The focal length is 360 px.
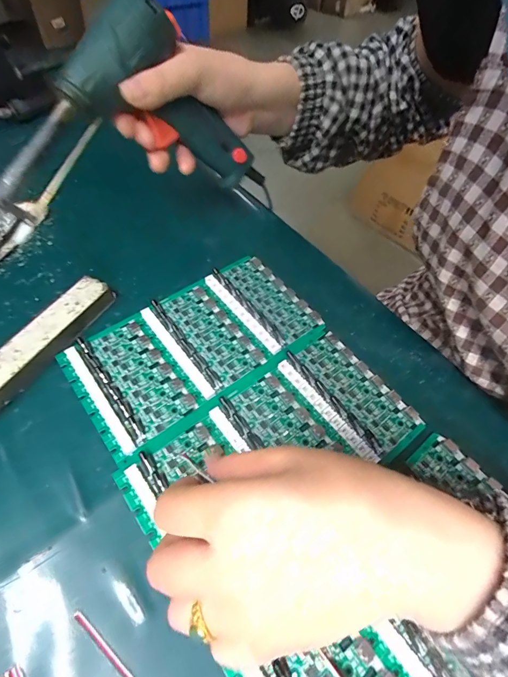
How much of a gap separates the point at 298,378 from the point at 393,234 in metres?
1.376

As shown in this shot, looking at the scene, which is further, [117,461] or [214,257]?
[214,257]

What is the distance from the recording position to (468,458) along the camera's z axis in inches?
9.45

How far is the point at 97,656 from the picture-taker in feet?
0.600

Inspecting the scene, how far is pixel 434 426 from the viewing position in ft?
0.836

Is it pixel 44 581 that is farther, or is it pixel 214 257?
pixel 214 257

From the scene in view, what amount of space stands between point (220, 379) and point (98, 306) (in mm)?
119

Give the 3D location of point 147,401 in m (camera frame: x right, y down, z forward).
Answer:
(-0.076, 0.045, 0.258)

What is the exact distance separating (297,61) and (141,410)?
0.309 meters

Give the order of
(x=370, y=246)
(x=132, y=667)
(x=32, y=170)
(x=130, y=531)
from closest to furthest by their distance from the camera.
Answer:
(x=132, y=667) → (x=130, y=531) → (x=32, y=170) → (x=370, y=246)

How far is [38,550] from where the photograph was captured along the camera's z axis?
8.19 inches

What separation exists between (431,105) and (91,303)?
36.7 cm

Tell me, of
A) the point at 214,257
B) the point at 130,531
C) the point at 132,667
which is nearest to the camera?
the point at 132,667

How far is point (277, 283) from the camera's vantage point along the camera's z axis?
326mm

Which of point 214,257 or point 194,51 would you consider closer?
point 194,51

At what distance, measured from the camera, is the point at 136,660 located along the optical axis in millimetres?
183

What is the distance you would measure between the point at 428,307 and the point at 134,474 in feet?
0.970

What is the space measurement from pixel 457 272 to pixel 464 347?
0.189 feet

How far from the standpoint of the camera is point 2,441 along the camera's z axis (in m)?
0.242

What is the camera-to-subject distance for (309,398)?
0.259 meters

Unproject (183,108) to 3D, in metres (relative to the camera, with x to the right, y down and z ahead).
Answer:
(-0.053, -0.174, 0.270)

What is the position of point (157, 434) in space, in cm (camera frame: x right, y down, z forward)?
(-6.6, 6.5, 24.6)

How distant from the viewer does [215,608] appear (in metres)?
0.153
